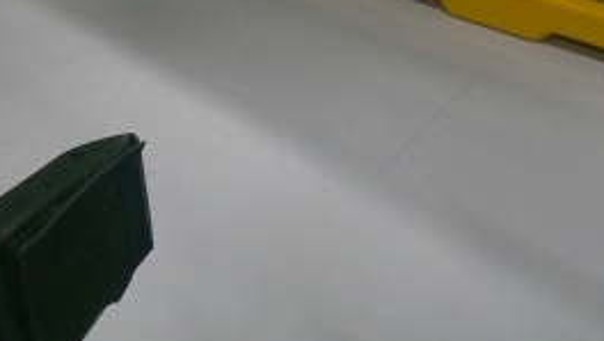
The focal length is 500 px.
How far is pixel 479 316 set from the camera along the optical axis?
14.2cm

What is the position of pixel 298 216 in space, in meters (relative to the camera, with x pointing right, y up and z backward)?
(-0.001, -0.016, -0.174)

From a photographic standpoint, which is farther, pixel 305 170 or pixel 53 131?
pixel 53 131

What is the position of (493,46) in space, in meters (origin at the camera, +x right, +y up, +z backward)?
(0.097, 0.063, -0.241)

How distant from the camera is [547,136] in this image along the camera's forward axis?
7.57 inches

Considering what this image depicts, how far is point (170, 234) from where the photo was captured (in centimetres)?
17.3

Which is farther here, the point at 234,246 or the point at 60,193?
the point at 234,246

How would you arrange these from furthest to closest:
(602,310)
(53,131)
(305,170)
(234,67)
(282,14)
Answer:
(282,14), (234,67), (53,131), (305,170), (602,310)

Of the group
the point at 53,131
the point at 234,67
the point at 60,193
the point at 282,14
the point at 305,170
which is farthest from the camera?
the point at 282,14

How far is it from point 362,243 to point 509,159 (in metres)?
0.069

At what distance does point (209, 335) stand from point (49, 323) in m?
0.083

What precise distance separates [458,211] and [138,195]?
4.59 inches

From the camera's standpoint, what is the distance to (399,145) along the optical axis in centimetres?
19.5

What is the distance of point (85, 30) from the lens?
0.909 ft

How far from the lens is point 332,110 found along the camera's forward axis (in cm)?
21.3

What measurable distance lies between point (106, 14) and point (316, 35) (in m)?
0.124

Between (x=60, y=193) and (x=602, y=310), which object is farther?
(x=602, y=310)

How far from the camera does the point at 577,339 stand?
0.440ft

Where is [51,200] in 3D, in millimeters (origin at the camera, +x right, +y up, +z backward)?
(-33, -4, -69)

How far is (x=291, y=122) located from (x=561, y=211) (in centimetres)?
11.0

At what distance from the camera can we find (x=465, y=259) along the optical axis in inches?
6.11

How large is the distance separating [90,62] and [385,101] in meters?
0.148

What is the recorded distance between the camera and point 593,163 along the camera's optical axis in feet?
0.589
